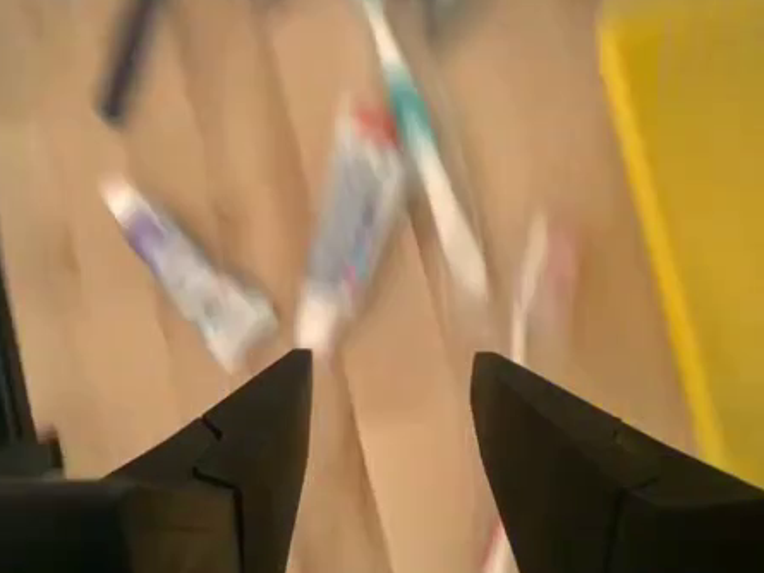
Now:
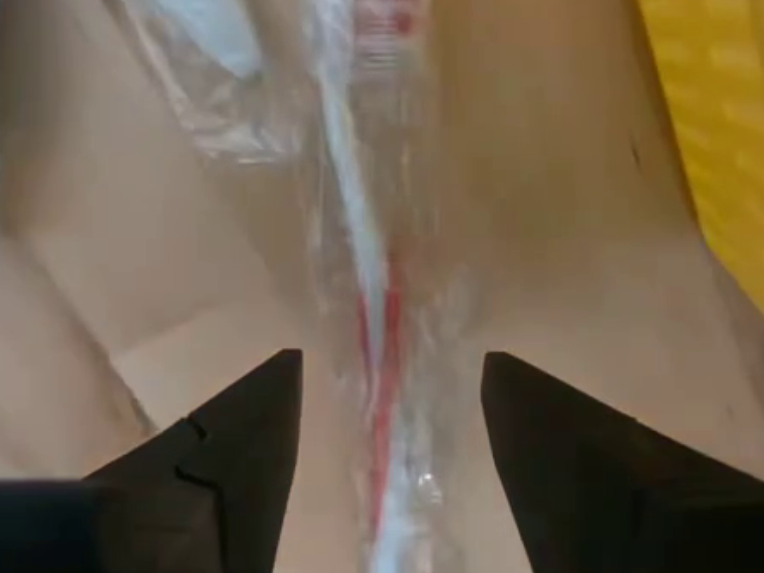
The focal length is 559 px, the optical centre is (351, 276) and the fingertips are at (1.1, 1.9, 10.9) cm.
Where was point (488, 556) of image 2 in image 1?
out of view
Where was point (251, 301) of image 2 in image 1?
[446, 415]
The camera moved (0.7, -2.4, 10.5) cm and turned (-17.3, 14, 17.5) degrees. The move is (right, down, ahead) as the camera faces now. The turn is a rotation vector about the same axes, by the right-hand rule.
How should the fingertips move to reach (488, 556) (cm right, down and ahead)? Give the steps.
Match in image 1: out of view, so can't triangulate
Depth by eye ≈ 14.3 cm
Right of the camera = (x − centre x) × depth ÷ focal length = (488 − 351) × 14.3 ÷ 559 = 3.5 cm
Down from the camera = (y − centre y) × depth ÷ focal length = (556 − 276) × 14.3 ÷ 559 = 7.2 cm
From the fingertips = (right, down, depth) − fingertips = (3.5, 7.2, 14.3) − (1.1, 1.9, 10.9) = (2.4, 5.3, 3.4) cm
Between the fingers? no
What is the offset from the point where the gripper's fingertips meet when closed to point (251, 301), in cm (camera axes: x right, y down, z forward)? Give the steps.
Match in image 1: (446, 415)
Lens distortion: small
Without the rotation = (446, 415) rotated by (17.3, -14, -17.5) degrees = (319, 231)
Parallax in y = 231 − 301 = -70 px
Pixels from centre = 231 − 276 = -45 px
Depth = (focal length × move down − pixels from centre × move ahead) ÷ parallax = (559 × (-2.4) − (-45) × 10.5) ÷ (-70) = (-1341.6 − (-472.5)) ÷ (-70) = -869.1 ÷ (-70) = 12.4 cm
Right of the camera = (x − centre x) × depth ÷ focal length = (251 − 351) × 12.4 ÷ 559 = -2.2 cm
Down from the camera = (y − centre y) × depth ÷ focal length = (301 − 276) × 12.4 ÷ 559 = 0.6 cm
From the fingertips = (right, down, depth) − fingertips = (-2.2, 0.6, 12.4) − (1.1, 1.9, 10.9) = (-3.3, -1.3, 1.5) cm
Between the fingers? no
